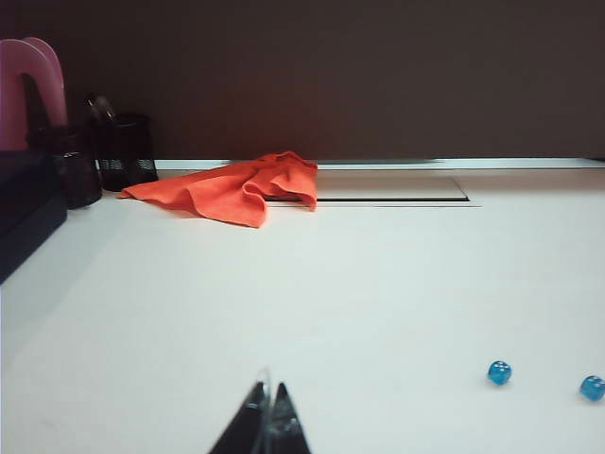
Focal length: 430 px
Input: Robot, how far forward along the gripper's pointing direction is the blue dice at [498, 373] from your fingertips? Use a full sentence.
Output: Measured along the approach axis, the fingertips are short of the blue dice at [498, 373] by 0.154 meters.
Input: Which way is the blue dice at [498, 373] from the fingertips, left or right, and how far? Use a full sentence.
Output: Taken left-right from the claw, the blue dice at [498, 373] is located 0.140 meters right.
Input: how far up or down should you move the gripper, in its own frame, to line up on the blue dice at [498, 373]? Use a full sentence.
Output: The up/down offset of the blue dice at [498, 373] from the tool axis, in the tool frame, is 0.158 meters down.
